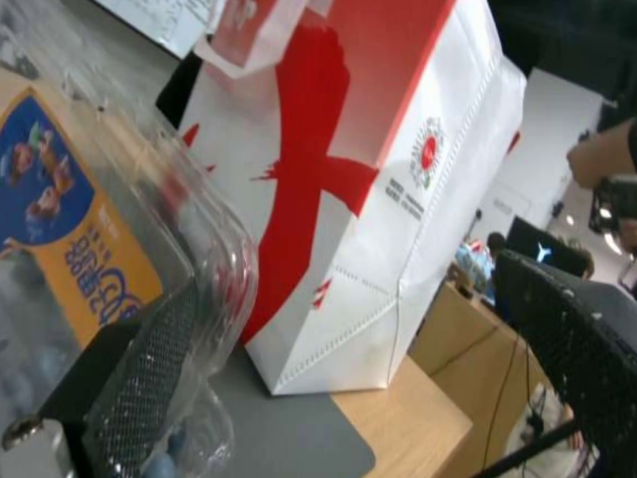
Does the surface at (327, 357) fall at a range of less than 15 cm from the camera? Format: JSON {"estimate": false}
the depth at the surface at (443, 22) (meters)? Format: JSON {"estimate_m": 0.25}
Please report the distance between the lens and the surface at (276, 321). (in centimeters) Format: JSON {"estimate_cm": 29}
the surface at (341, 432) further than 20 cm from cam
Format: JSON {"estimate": true}
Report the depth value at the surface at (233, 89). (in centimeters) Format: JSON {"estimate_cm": 36}
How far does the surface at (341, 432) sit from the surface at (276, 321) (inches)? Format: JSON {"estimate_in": 3}
